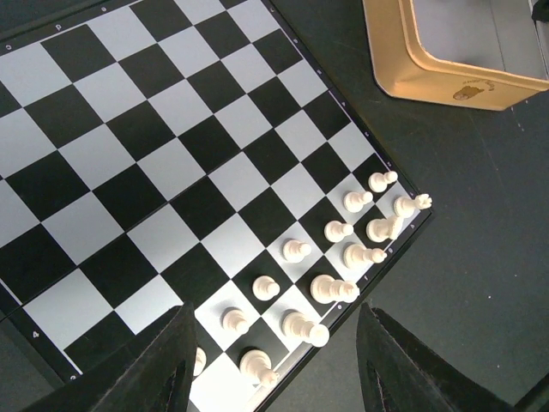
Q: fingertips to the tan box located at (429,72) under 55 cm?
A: yes
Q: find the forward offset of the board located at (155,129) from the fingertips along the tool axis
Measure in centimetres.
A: 14.8 cm
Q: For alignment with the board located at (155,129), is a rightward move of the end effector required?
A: no
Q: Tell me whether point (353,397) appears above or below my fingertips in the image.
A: below
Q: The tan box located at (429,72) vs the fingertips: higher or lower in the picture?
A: higher
